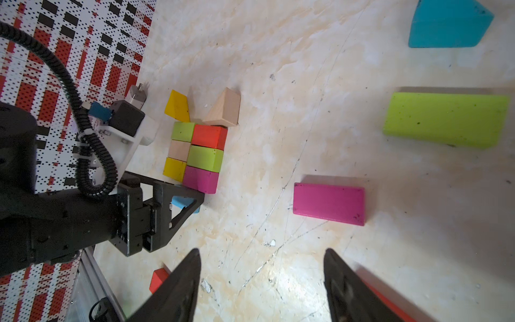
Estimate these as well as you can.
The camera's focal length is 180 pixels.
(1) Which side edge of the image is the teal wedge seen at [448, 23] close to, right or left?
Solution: right
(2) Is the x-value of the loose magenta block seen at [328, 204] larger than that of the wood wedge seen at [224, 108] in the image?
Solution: yes
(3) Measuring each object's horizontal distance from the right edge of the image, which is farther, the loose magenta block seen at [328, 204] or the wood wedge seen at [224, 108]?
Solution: the wood wedge
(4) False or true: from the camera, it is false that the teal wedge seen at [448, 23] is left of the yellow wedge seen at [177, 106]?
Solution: true
